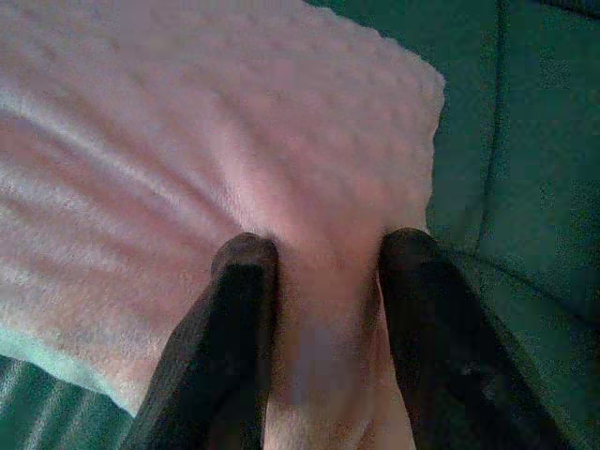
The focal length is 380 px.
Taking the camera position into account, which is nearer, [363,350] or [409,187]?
[363,350]

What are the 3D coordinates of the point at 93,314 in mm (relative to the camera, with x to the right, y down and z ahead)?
(-47, 21, 85)

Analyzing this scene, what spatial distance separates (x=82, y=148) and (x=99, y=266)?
0.04 meters

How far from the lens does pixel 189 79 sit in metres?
0.13

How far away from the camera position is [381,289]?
88 millimetres

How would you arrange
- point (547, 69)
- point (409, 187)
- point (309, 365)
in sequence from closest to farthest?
1. point (309, 365)
2. point (409, 187)
3. point (547, 69)

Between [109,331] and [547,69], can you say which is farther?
[547,69]

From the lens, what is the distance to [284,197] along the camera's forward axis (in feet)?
0.32

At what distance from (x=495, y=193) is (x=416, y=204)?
0.13 meters

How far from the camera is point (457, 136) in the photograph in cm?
24.3

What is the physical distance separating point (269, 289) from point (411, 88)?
16.1 cm

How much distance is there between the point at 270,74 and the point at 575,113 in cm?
23.5

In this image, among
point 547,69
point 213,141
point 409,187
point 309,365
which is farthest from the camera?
point 547,69

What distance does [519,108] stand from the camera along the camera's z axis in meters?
0.26

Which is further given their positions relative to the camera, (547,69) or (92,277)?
(547,69)

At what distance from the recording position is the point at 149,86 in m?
0.12

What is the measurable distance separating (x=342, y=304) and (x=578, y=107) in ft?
0.91

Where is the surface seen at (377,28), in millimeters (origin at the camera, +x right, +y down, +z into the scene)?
(55, -140, 272)

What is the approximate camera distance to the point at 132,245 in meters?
0.10

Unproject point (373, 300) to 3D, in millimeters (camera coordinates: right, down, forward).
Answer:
(17, 19, 90)

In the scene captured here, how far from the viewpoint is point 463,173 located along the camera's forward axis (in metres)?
0.23

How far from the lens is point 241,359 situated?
0.06m

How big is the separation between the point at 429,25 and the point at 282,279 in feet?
0.91
